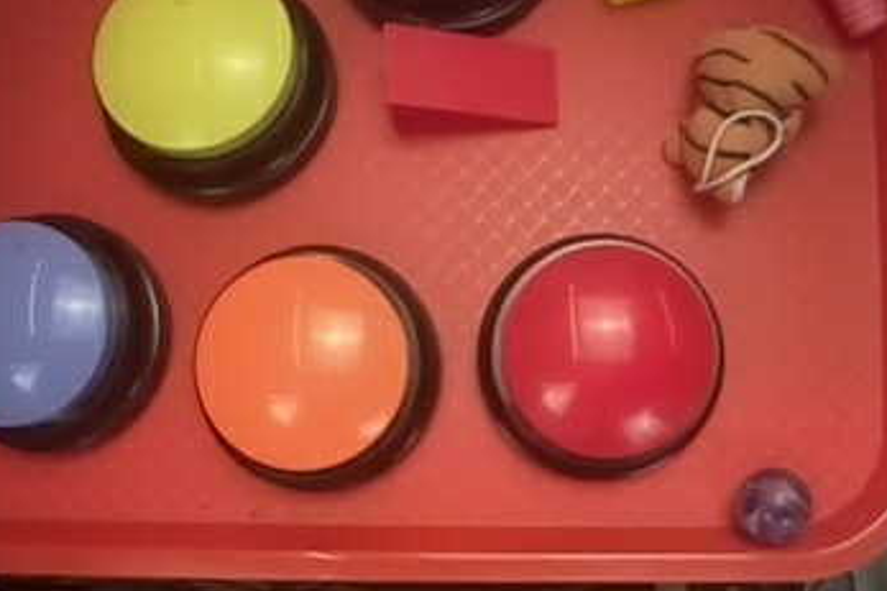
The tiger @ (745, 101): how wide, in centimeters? 5.9
